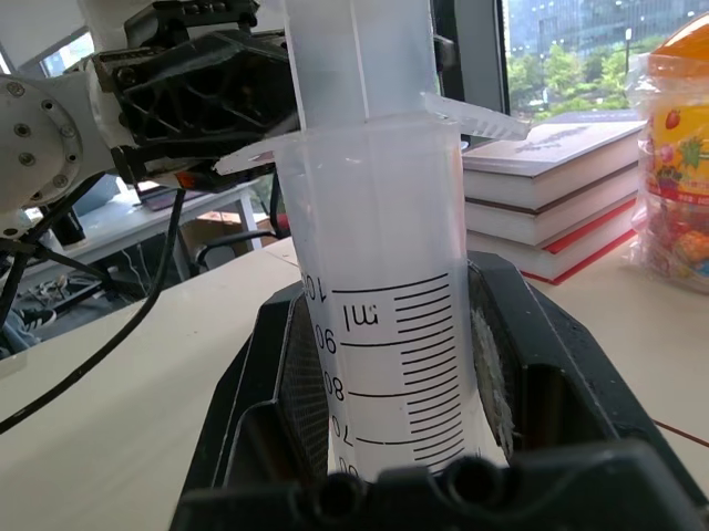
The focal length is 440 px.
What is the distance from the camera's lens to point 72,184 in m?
0.20

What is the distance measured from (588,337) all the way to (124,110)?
0.12 m

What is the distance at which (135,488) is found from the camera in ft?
0.91

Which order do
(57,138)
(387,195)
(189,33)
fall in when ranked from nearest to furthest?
1. (387,195)
2. (189,33)
3. (57,138)

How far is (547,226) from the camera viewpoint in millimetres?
410

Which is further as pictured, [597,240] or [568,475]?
[597,240]

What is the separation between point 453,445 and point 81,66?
0.21 meters

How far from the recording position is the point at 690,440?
250mm

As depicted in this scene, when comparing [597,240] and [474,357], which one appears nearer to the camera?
[474,357]

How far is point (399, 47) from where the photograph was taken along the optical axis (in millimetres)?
73

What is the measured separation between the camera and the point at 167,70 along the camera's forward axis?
11.2 centimetres

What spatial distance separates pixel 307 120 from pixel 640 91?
379 mm

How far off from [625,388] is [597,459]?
0.01m

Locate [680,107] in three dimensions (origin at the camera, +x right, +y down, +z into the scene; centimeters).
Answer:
(24.5, -11.6, 32.1)

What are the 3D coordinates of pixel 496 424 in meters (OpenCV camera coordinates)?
(0.025, 0.028, 0.075)

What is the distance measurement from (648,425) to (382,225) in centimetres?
4.9

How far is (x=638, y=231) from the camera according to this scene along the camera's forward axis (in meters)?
0.40

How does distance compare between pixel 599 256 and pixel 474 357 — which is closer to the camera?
pixel 474 357

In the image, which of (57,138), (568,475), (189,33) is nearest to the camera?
(568,475)

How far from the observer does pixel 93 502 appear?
0.27 meters

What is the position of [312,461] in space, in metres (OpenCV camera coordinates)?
(-0.006, 0.031, 0.067)

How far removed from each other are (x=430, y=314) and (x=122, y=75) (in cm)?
10.0

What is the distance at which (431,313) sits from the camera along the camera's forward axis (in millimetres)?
80
